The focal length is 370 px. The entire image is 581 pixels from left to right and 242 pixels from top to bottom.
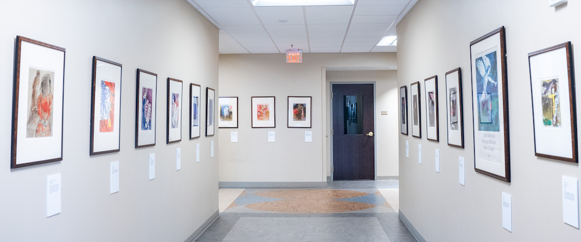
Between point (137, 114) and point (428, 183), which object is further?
point (428, 183)

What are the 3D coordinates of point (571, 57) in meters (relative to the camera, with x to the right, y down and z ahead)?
(1.27, -0.29, 1.65)

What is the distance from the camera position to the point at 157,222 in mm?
3452

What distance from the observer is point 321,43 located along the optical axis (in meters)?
6.69

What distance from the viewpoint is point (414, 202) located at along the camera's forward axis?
178 inches

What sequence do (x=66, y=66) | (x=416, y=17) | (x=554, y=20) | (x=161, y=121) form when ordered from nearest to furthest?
1. (x=554, y=20)
2. (x=66, y=66)
3. (x=161, y=121)
4. (x=416, y=17)

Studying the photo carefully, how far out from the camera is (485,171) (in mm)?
2523

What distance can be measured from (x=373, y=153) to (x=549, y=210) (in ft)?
22.6

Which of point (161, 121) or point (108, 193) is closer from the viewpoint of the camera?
point (108, 193)

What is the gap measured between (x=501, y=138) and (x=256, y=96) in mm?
5895

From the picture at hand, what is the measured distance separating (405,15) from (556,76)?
10.6ft

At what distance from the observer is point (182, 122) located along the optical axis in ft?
13.2

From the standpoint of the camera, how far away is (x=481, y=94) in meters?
2.57

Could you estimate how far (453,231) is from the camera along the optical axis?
317cm

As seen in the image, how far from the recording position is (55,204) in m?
2.12

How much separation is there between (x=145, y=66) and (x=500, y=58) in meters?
2.70

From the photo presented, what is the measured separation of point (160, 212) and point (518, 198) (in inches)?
115

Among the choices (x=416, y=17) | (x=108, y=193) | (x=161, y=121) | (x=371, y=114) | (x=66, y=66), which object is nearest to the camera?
(x=66, y=66)

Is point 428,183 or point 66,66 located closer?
point 66,66

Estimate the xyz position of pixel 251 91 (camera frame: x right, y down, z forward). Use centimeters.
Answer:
(-81, -61, 781)

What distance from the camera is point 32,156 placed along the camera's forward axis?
77.0 inches

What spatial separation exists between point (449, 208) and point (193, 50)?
3.19m

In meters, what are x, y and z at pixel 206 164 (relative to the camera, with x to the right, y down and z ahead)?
(-1.10, 0.57, 4.94)
